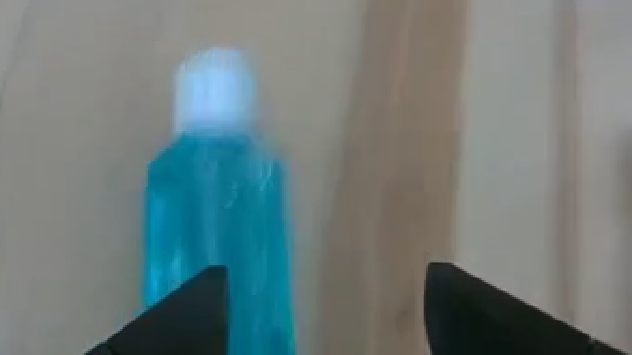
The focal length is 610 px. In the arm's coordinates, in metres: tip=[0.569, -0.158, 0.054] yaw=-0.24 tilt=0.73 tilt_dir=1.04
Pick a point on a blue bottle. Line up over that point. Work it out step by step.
Blue bottle: pixel (214, 178)
Going straight down, the gripper lands at: (277, 308)
Gap right in the picture ≈ -0.017 m
Gap up in the picture ≈ 0.031 m
Picture right, in the arm's axes = (cos(yaw), sin(yaw)) = (cos(-0.24), sin(-0.24)) = (0.971, -0.238)
Picture up, in the arm's axes = (-sin(yaw), cos(yaw)) = (0.238, 0.971)
Move = gap right · picture right + gap up · picture up = -0.017 · (0.971, -0.238) + 0.031 · (0.238, 0.971) = (-0.009, 0.034) m
Goal = tip + move = (0.569, -0.158) + (-0.009, 0.034) = (0.560, -0.124) m
Distance to move = √((-0.009)² + 0.034²) = 0.035 m
Lined up before moving (within 0.02 m)? 0.035 ≥ 0.02, so no
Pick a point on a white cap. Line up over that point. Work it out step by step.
White cap: pixel (214, 77)
Going straight down, the gripper lands at: (277, 308)
Gap right in the picture ≈ -0.017 m
Gap up in the picture ≈ 0.062 m
Picture right, in the arm's axes = (cos(yaw), sin(yaw)) = (cos(-0.24), sin(-0.24)) = (0.971, -0.238)
Picture up, in the arm's axes = (-sin(yaw), cos(yaw)) = (0.238, 0.971)
Move = gap right · picture right + gap up · picture up = -0.017 · (0.971, -0.238) + 0.062 · (0.238, 0.971) = (-0.002, 0.064) m
Goal = tip + move = (0.569, -0.158) + (-0.002, 0.064) = (0.567, -0.094) m
Distance to move = √((-0.002)² + 0.064²) = 0.064 m
Lined up before moving (within 0.02 m)? 0.064 ≥ 0.02, so no
